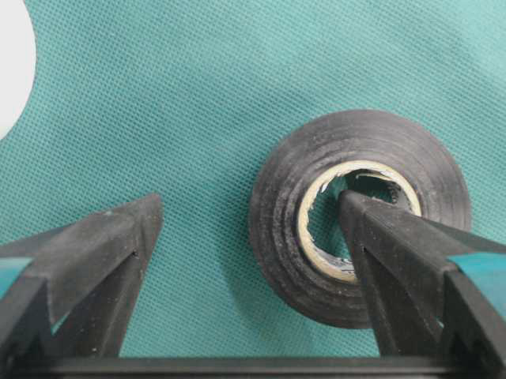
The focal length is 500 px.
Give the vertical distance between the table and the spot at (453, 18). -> Roughly 0.0 in.
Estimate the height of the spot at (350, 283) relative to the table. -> Roughly 0.8 in.
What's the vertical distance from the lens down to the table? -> Roughly 6.6 in.
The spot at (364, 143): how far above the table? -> Roughly 0.7 in.
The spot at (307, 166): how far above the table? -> Roughly 0.7 in.
